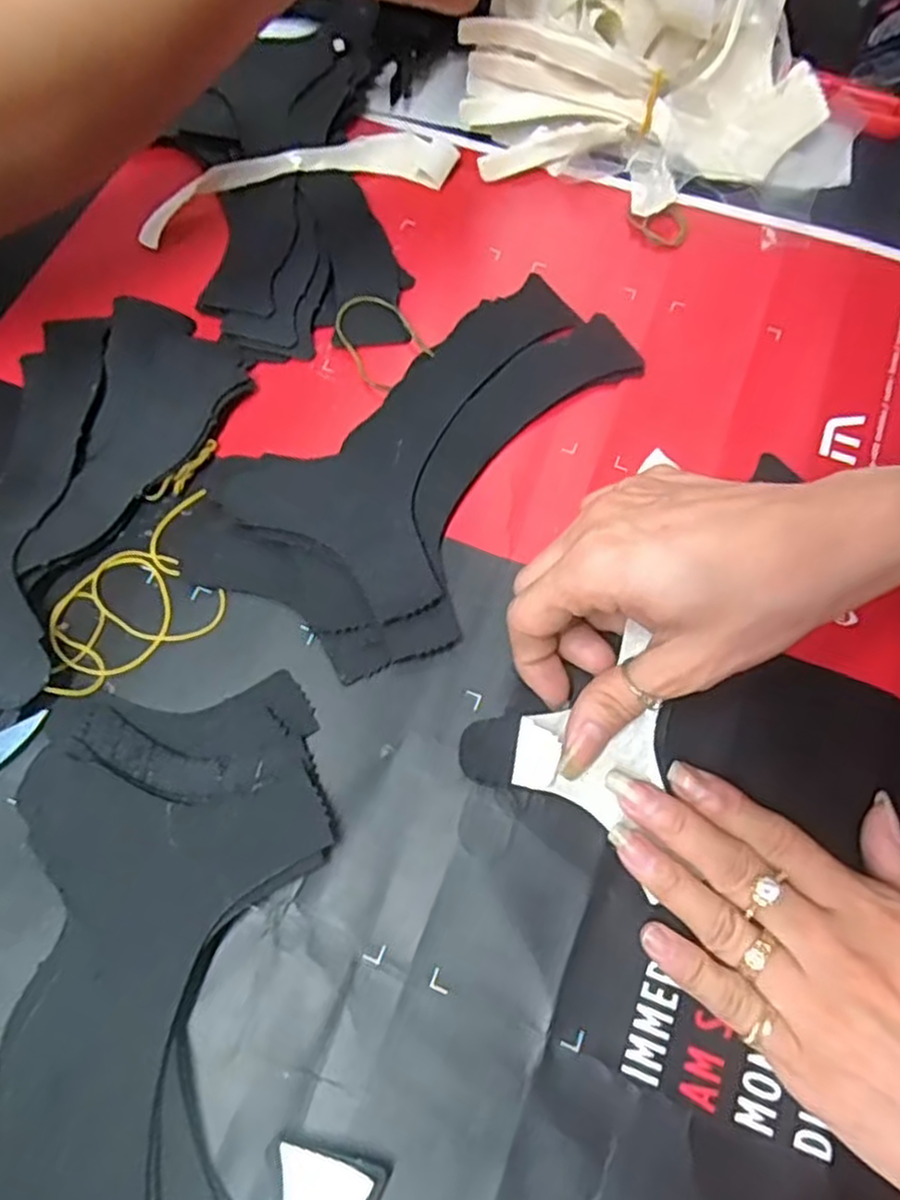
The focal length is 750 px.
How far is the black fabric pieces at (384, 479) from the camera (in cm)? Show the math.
Endpoints: (594, 317), (342, 682)
Physical size ~ 19.4 cm
Size in the image = sqrt((594 - 342)**2 + (682 - 317)**2) = 444 px
Depth = focal length * physical size / size in the image = 750 * 19.4 / 444 = 32.8 cm
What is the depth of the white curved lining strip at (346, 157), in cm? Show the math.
Endpoints: (145, 221), (460, 154)
Physical size ~ 16.7 cm
Size in the image = sqrt((460 - 145)**2 + (221 - 154)**2) = 322 px
Depth = focal length * physical size / size in the image = 750 * 16.7 / 322 = 38.9 cm
